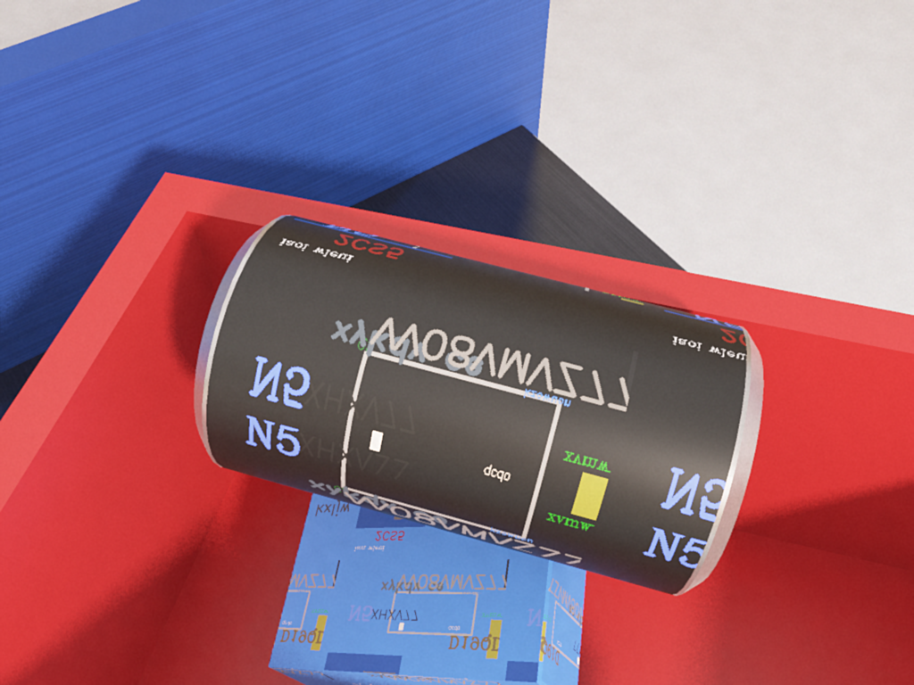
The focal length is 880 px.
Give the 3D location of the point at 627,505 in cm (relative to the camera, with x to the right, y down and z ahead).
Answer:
(3.6, 3.4, 18.5)

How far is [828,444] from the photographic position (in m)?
0.268

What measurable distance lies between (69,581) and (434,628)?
0.099 m

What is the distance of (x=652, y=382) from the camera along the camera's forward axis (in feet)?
0.610

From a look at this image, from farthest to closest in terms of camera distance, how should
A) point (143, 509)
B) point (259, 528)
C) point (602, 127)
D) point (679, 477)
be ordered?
point (602, 127)
point (259, 528)
point (143, 509)
point (679, 477)

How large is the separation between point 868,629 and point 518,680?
0.505 feet

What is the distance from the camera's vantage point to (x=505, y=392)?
18.6 cm

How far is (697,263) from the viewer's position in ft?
4.791

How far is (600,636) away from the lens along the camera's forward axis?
0.301m

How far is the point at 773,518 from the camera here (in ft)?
1.019

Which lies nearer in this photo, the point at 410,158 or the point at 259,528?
the point at 259,528

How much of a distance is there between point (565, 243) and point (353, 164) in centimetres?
10.5

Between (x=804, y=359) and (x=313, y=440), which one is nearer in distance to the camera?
(x=313, y=440)

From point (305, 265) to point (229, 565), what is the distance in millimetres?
160

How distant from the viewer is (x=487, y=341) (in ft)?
0.623

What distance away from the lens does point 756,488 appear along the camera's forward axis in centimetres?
29.8

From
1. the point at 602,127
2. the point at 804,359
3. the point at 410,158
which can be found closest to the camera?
the point at 804,359

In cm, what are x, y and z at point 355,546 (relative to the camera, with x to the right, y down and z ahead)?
(-2.9, 5.9, 25.7)

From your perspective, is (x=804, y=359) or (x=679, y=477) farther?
(x=804, y=359)

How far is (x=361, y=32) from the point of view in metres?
0.360

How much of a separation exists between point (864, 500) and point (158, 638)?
0.785ft

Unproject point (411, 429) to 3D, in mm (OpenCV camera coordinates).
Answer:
(-10, 19, 189)

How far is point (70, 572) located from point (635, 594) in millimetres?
183
